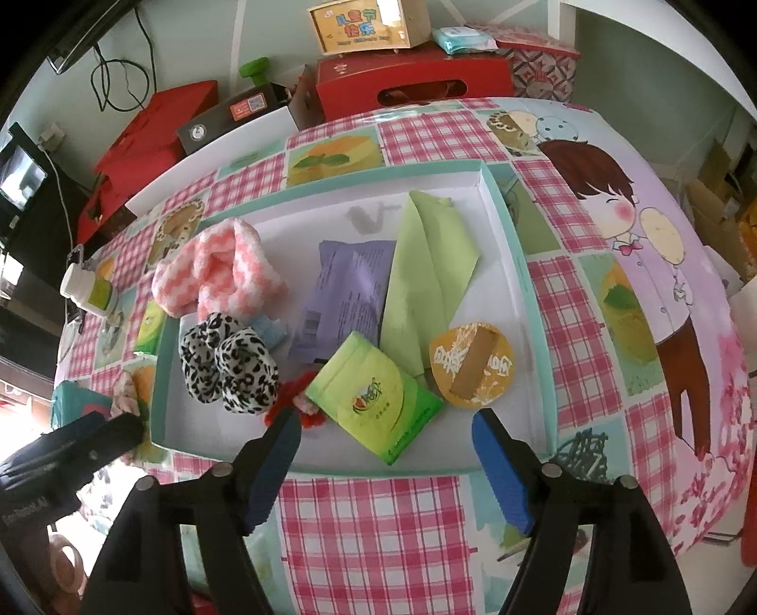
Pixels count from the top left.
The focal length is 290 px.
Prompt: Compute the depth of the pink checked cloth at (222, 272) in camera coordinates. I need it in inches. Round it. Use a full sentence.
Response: The camera sees the pink checked cloth at (222, 272) at a depth of 8 inches.

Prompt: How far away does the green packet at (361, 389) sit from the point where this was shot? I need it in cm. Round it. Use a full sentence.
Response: Seen from the camera, the green packet at (361, 389) lies at a depth of 15 centimetres.

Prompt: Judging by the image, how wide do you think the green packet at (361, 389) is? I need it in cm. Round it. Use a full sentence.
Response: The green packet at (361, 389) has a width of 6 centimetres.

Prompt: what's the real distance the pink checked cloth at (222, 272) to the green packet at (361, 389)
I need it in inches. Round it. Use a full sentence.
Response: Measured in 3D, the distance from the pink checked cloth at (222, 272) to the green packet at (361, 389) is 6 inches.

